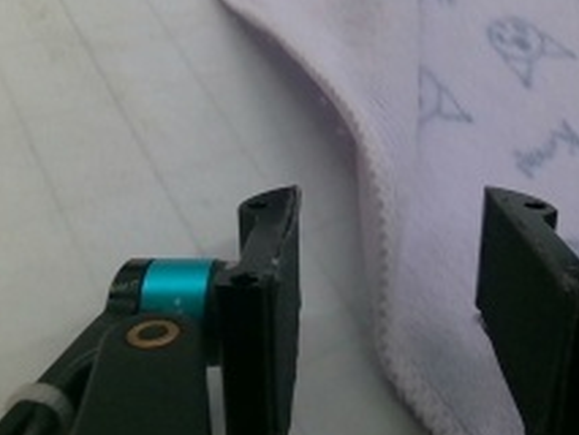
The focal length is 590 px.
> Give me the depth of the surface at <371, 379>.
4.2in
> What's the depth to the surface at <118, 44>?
5.7in
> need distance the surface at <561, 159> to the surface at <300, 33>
2.9in
